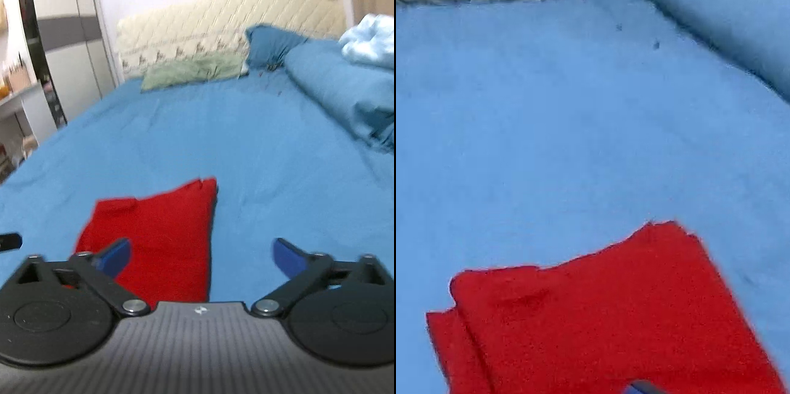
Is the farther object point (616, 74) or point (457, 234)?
point (616, 74)

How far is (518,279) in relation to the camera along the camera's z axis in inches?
14.72

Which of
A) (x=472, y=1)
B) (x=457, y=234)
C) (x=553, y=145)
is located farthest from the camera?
(x=472, y=1)

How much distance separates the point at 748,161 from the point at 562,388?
43.2 centimetres

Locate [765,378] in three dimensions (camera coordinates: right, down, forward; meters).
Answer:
(0.115, 0.109, 0.320)

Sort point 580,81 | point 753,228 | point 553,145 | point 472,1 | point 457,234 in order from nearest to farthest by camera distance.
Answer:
point 457,234 < point 753,228 < point 553,145 < point 580,81 < point 472,1

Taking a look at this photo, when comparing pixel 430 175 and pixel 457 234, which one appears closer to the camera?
pixel 457 234

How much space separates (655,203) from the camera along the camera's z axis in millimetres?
533

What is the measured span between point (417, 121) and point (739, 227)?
0.40 meters

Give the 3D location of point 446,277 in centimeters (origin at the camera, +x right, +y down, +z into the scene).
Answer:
(-11.0, 6.1, 39.6)

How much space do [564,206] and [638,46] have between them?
59.5 centimetres

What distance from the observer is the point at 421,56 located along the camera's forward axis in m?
0.85

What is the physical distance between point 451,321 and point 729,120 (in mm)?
523

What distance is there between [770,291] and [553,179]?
0.24 meters

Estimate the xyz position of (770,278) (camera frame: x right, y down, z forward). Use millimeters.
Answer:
(158, 66, 454)

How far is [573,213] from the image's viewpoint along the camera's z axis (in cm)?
50.0

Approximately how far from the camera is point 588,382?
31.5cm

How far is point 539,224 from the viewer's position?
0.48 metres

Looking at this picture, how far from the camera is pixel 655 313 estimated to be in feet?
1.22

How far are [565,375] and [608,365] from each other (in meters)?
0.03

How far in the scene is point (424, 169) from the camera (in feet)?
1.75

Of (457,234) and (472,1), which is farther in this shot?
(472,1)

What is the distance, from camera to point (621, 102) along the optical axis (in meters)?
0.76
